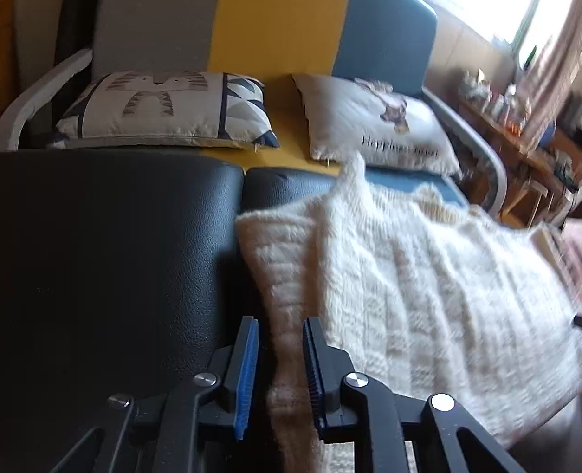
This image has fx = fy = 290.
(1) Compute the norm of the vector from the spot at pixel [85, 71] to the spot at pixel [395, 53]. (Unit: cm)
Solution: 100.2
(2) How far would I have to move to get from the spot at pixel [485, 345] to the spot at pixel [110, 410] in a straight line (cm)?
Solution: 22.8
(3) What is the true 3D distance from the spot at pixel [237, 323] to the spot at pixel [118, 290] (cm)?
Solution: 8.8
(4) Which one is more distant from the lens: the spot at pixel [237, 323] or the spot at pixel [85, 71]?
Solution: spot at pixel [85, 71]
